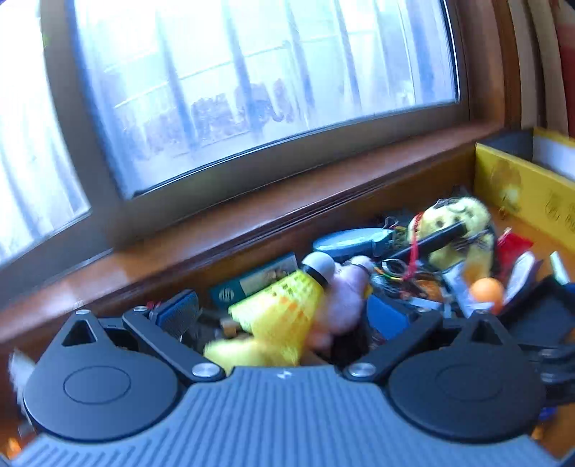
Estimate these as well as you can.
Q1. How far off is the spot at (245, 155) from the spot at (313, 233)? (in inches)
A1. 5.4 inches or so.

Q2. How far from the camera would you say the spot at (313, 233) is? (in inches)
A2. Somewhere near 11.1 inches.

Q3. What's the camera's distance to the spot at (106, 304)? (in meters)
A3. I'd estimate 0.219 meters.

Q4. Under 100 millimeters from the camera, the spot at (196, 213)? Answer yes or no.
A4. No

